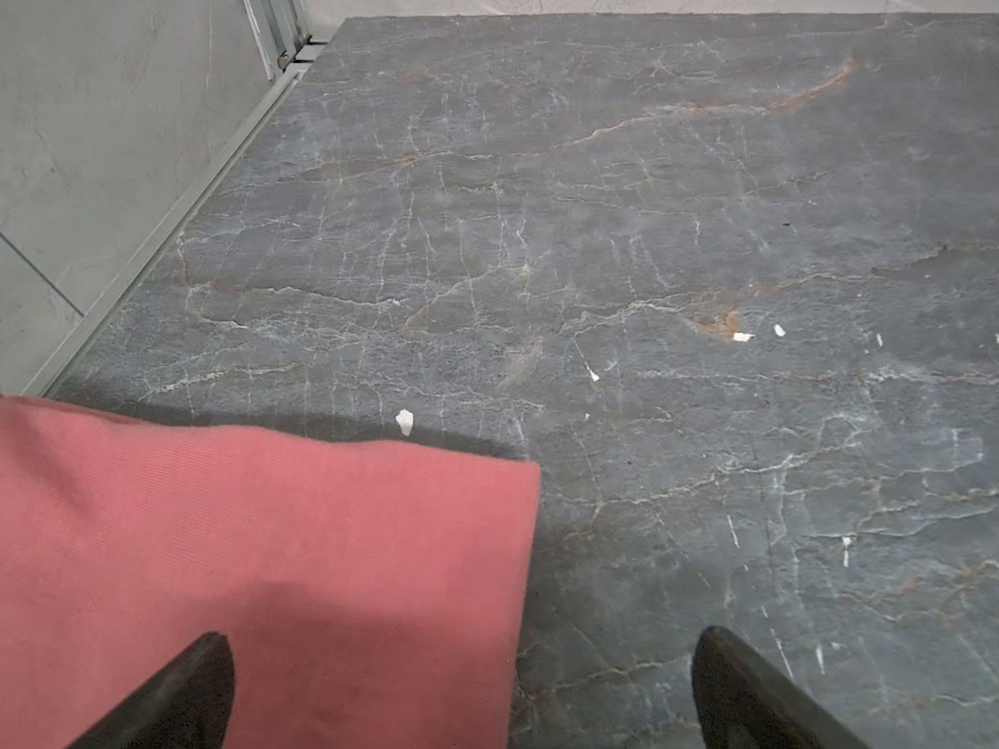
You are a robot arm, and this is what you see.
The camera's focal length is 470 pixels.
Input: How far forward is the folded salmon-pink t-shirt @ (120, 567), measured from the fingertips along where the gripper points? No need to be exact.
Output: 0.04 m.
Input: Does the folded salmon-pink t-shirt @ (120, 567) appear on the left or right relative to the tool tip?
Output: Left.
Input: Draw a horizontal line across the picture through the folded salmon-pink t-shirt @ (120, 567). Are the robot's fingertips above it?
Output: No.
